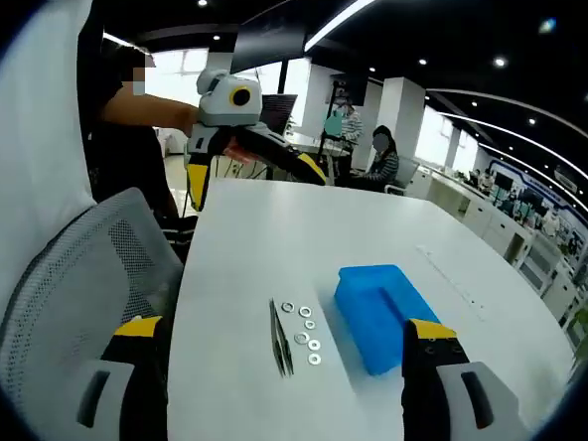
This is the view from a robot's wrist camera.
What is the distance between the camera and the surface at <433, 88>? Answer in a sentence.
Measured from the camera, the surface at <433, 88> is 121.9 inches away.
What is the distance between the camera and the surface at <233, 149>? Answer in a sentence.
Measured from the camera, the surface at <233, 149> is 11.3 inches away.
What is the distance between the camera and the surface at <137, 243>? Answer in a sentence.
Measured from the camera, the surface at <137, 243> is 9.5 inches away.
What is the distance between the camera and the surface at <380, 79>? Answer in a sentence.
Measured from the camera, the surface at <380, 79> is 150.4 inches away.
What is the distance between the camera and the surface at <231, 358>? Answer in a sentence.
Measured from the camera, the surface at <231, 358> is 7.8 inches away.
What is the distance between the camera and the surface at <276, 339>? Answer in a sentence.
Measured from the camera, the surface at <276, 339> is 9.3 inches away.
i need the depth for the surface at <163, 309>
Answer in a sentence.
The range from the camera to the surface at <163, 309> is 9.8 inches.
